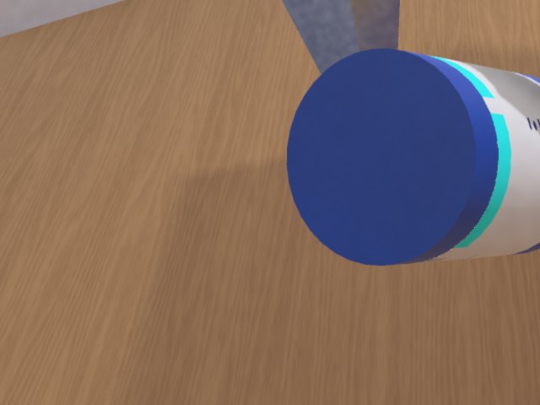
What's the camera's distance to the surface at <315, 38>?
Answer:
0.45 metres
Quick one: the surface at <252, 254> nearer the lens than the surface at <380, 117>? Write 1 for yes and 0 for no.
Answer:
0
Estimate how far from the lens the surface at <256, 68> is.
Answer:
3.10 metres
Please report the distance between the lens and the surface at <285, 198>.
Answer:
2.54 metres
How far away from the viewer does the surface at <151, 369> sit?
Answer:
2.19 metres
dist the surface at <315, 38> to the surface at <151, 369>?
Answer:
1.79 metres
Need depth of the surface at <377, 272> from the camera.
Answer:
2.24 metres
